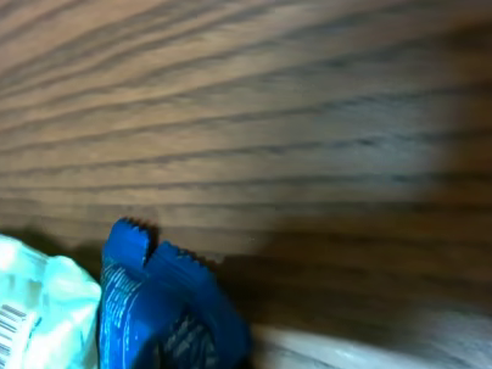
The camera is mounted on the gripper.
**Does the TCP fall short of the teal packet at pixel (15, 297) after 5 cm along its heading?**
no

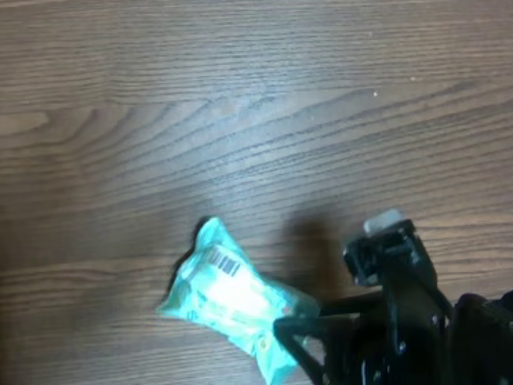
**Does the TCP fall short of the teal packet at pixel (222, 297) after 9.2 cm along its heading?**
yes

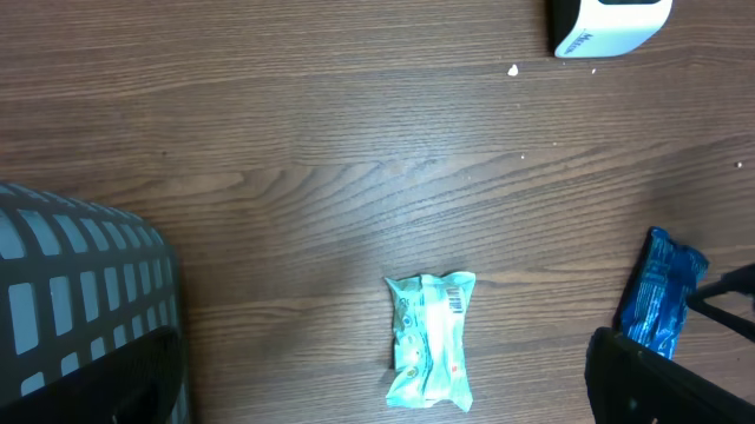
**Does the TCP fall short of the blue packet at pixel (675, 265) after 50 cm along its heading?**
no

